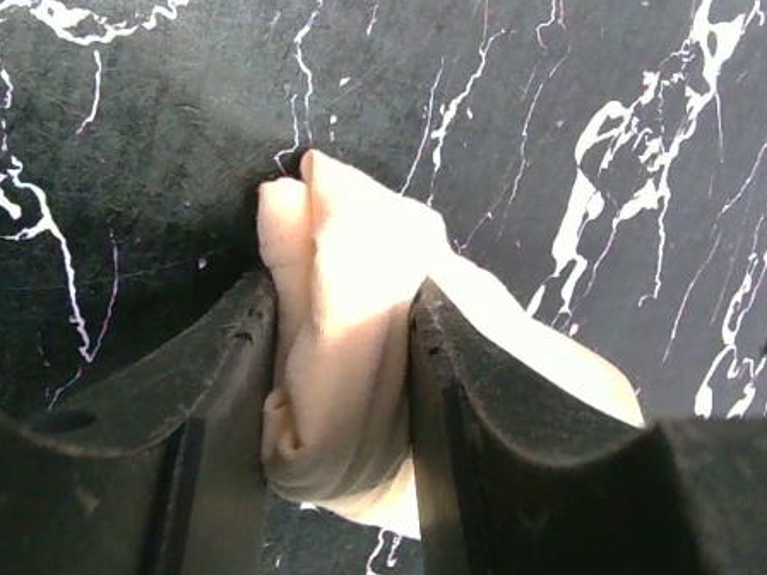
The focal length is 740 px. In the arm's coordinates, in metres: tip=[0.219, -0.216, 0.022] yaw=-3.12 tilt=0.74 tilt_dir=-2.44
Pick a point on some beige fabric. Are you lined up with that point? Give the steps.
Beige fabric: at (351, 240)
Going straight down, the gripper lands at: (310, 262)
Gap right in the picture ≈ -0.005 m, after correcting for the viewing angle (in raw pixels, the point is right of the landing spot)
Gap up in the picture ≈ 0.016 m
Picture right, in the arm's axes = (cos(yaw), sin(yaw)) = (cos(-3.12), sin(-3.12)) = (-1.000, -0.022)
Picture up, in the arm's axes = (-sin(yaw), cos(yaw)) = (0.022, -1.000)
Move = gap right * picture right + gap up * picture up = -0.005 * (-1.000, -0.022) + 0.016 * (0.022, -1.000) = (0.005, -0.016) m
Target = tip + move = (0.219, -0.216) + (0.005, -0.016) = (0.224, -0.232) m
Distance to move = sqrt(0.005^2 + (-0.016)^2) = 0.017 m
Lined up (within 0.02 m)? 0.017 < 0.02, so yes
